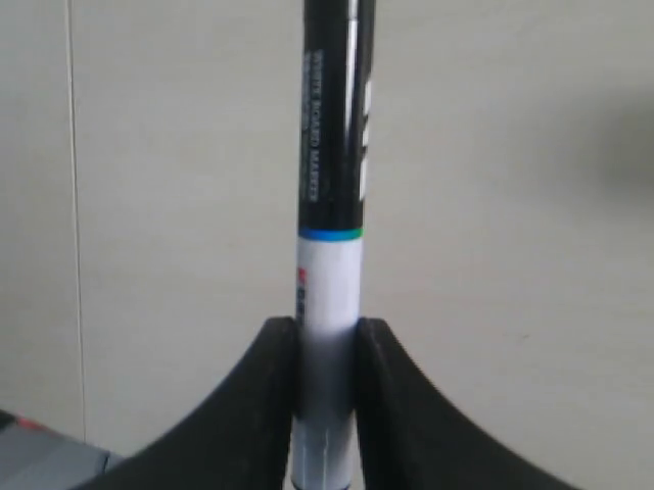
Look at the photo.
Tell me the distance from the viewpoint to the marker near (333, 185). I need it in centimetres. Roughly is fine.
10 centimetres

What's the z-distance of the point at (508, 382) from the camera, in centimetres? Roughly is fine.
29 centimetres

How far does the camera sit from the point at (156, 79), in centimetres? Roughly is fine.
39 centimetres

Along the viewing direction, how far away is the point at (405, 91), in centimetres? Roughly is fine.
30 centimetres

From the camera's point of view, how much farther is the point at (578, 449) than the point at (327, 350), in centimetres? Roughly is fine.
17 centimetres

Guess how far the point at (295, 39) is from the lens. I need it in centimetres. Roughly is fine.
33 centimetres

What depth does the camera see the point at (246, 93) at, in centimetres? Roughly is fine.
35 centimetres

